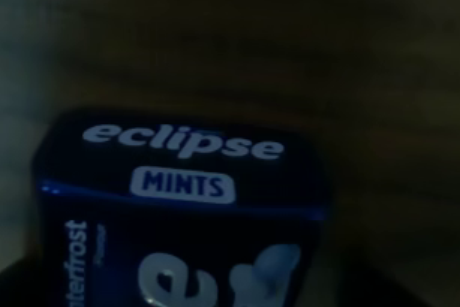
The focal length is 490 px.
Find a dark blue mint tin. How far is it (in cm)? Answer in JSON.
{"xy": [185, 201], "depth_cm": 6.3}
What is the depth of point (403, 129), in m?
0.08
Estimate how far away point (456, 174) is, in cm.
8.2
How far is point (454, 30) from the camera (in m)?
0.07
